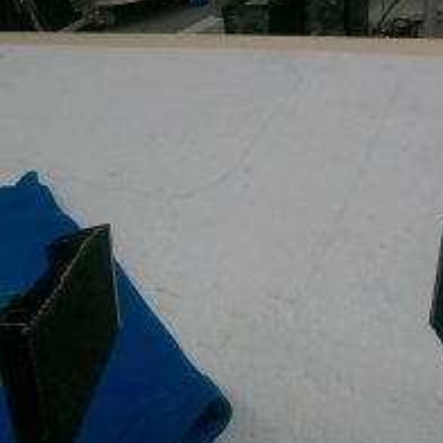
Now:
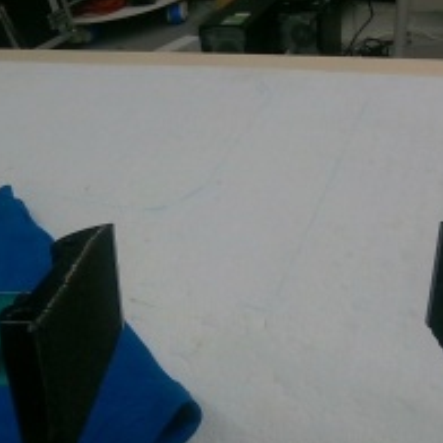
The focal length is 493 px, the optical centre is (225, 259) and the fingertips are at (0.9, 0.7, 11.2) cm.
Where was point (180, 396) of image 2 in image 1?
[209, 390]
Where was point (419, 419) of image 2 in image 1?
out of view
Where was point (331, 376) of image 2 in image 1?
[364, 372]
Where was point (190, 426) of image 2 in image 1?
[220, 421]
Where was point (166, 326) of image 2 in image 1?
[193, 317]
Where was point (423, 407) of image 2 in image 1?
out of view
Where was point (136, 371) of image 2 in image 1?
[164, 364]
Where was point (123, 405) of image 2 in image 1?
[151, 399]
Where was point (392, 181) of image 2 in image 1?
[427, 169]
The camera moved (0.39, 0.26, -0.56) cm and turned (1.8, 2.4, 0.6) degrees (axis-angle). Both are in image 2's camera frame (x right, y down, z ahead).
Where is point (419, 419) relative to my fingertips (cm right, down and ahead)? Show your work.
In image 1: out of view, so can't triangulate
Depth ≈ 17.0 cm
Right of the camera = (x - centre x) × depth / focal length = (419 - 225) × 17.0 / 493 = 6.7 cm
Down from the camera = (y - centre y) × depth / focal length = (419 - 259) × 17.0 / 493 = 5.5 cm
From the fingertips = (right, down, depth) - fingertips = (6.7, 5.5, 17.0) - (0.9, 0.7, 11.2) = (5.8, 4.8, 5.8) cm
Between the fingers? no
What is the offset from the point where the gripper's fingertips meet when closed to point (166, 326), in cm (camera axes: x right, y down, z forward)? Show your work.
In image 1: (193, 317)
Lens distortion: small
With the camera's turn undone = (193, 317) rotated by (-1.8, -2.4, -0.6) degrees = (173, 333)
Shift in x = 173 - 166 = 7 px, too small to triangulate
Depth ≈ 21.8 cm
Right of the camera = (x - centre x) × depth / focal length = (166 - 225) × 21.8 / 493 = -2.6 cm
Down from the camera = (y - centre y) × depth / focal length = (326 - 259) × 21.8 / 493 = 3.0 cm
From the fingertips = (right, down, depth) - fingertips = (-2.6, 3.0, 21.8) - (0.9, 0.7, 11.2) = (-3.5, 2.3, 10.6) cm
Between the fingers? no
